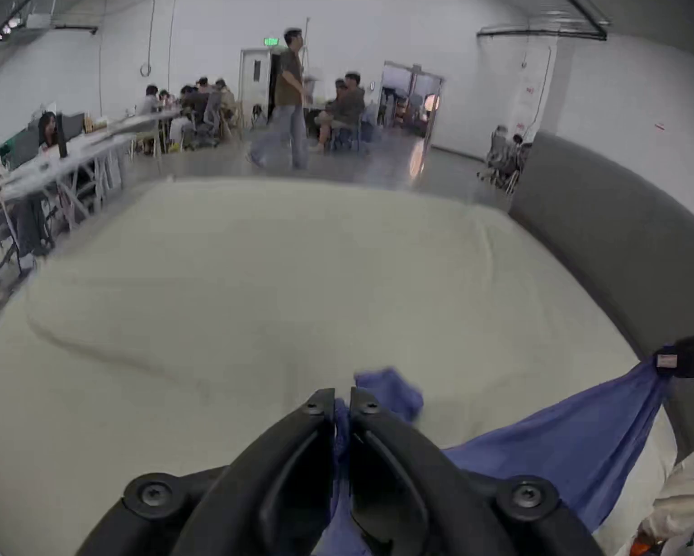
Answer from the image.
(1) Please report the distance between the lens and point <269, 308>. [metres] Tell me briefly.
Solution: Somewhere near 0.488 metres.
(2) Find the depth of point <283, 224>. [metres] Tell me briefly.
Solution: Maybe 0.755 metres.
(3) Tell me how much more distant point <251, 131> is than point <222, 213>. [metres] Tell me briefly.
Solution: Point <251, 131> is farther by 4.191 metres.
